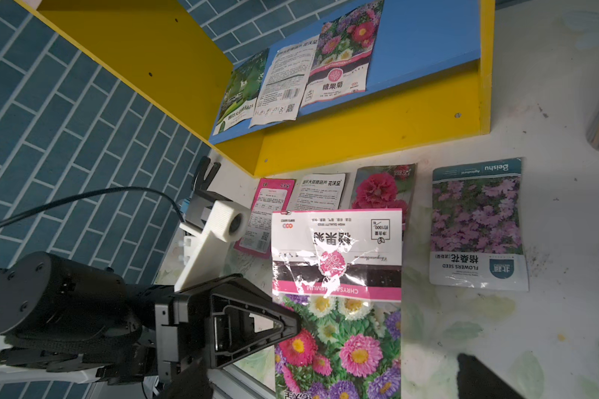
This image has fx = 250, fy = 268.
To bring the fingertips to the blue board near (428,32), the gripper must move 5.0 inches to the right, 5.9 inches up and 13.0 inches forward.
